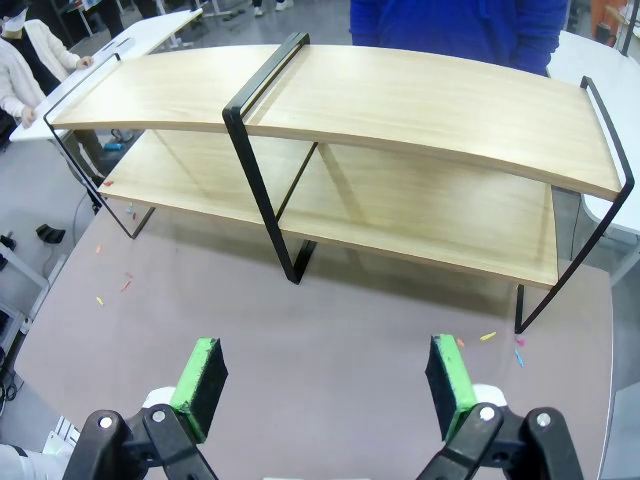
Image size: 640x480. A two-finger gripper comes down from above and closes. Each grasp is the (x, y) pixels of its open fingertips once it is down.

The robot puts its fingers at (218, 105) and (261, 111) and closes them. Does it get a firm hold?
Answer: No

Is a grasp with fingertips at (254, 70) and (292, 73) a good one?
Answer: Yes

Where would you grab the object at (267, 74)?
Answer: [[252, 71], [294, 73]]

